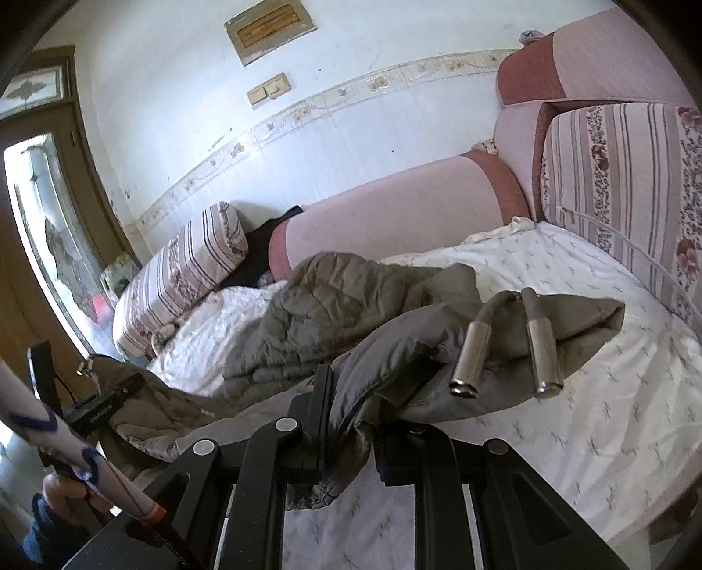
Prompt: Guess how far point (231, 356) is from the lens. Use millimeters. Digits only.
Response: 521

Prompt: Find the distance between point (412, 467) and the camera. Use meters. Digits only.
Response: 0.065

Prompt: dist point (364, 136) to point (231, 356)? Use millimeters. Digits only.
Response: 827

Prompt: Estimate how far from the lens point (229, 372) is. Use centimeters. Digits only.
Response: 48.9

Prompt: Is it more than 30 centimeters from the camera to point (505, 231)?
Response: Yes

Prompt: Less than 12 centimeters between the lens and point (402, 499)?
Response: No

